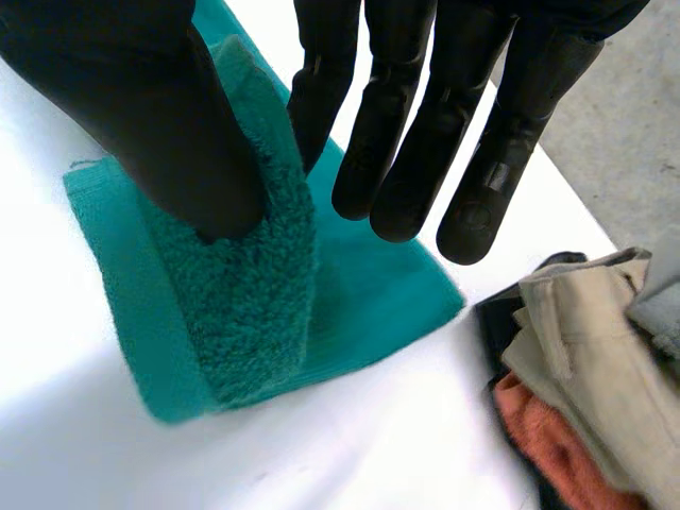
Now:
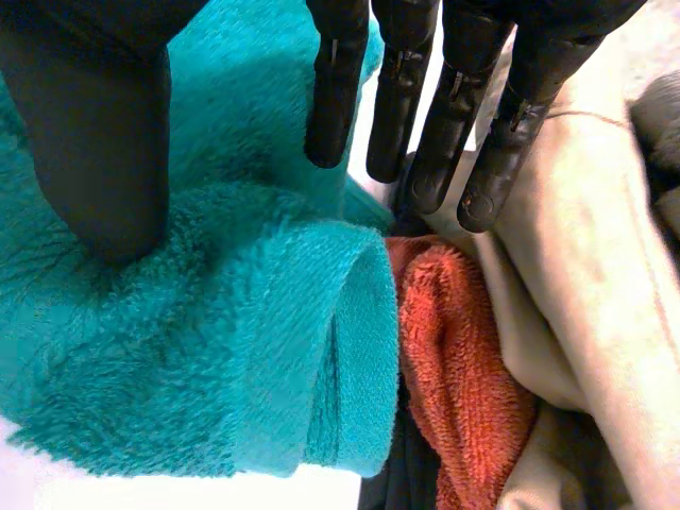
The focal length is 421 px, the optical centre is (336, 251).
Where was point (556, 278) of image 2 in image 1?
[624, 446]
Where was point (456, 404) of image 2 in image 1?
[593, 504]
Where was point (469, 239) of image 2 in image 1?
[561, 401]
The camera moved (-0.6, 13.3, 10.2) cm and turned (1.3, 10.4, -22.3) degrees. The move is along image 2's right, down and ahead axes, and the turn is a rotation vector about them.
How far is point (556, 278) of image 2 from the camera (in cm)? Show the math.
Same point in image 1: (624, 446)
Lens distortion: small
Without the rotation = (624, 446) rotated by (-1.3, -10.4, 22.3) degrees = (441, 516)
Shift in y = 516 - 278 = 238 px
Pixels from centre = 516 - 251 = 265 px
Depth = (focal length × move down - pixels from centre × move ahead) / shift = (421 × 13.3 - 265 × 10.2) / 238 = (5599.3 - 2703) / 238 = 2896.3 / 238 = 12.2 cm
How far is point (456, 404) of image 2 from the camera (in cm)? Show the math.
Same point in image 1: (593, 504)
Lens distortion: small
Without the rotation = (593, 504) rotated by (-1.3, -10.4, 22.3) degrees = (396, 560)
Shift in y = 560 - 404 = 156 px
Pixels from centre = 560 - 251 = 309 px
Depth = (focal length × move down - pixels from centre × move ahead) / shift = (421 × 13.3 - 309 × 10.2) / 156 = (5599.3 - 3151.8) / 156 = 2447.5 / 156 = 15.7 cm
